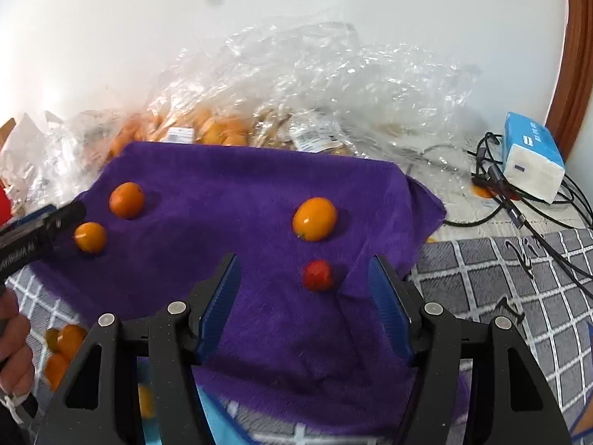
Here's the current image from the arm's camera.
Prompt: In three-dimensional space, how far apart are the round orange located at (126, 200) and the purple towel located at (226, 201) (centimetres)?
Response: 11.1 centimetres

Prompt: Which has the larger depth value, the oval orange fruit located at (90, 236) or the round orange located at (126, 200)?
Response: the round orange

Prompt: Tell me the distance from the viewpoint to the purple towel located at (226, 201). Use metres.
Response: 0.242 metres

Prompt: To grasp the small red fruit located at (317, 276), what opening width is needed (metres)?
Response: 0.020 metres

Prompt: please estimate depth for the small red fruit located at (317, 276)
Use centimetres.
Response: 16.1 centimetres

